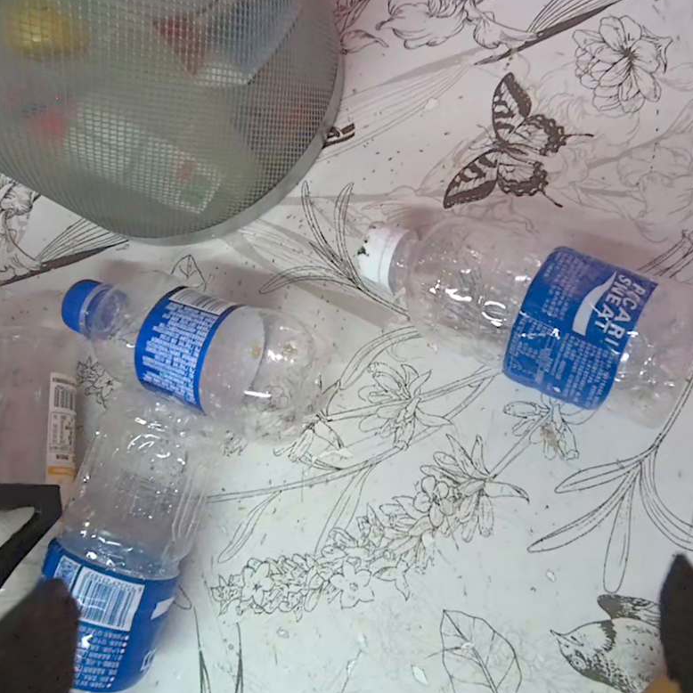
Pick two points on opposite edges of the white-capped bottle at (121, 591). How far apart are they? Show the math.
Actual size: about 6.2 cm
Edges: (44, 566), (170, 608)
Size in pixels = sqrt((170 - 44)^2 + (608 - 566)^2) = 133 px
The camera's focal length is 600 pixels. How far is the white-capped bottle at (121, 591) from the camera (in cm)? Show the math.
Distance from the camera = focal length * actual size / size in pixels = 600 * 6.2 / 133 = 28.0 cm
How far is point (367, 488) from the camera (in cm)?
31.7
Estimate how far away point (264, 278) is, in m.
0.37
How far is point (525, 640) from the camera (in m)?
0.28
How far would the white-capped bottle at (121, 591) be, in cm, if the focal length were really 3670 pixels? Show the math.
Distance from the camera = focal length * actual size / size in pixels = 3670 * 6.2 / 133 = 171.1 cm
